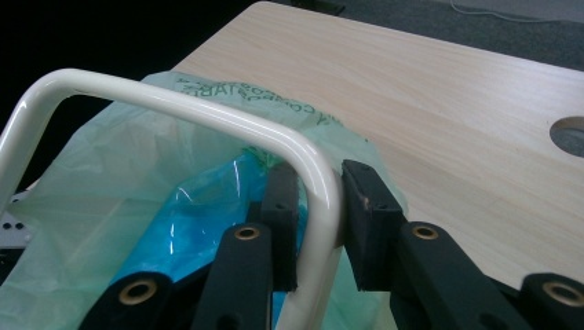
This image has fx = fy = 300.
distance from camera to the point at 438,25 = 1370 millimeters.
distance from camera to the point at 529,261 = 234 millimeters.
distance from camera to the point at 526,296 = 57 millimeters.
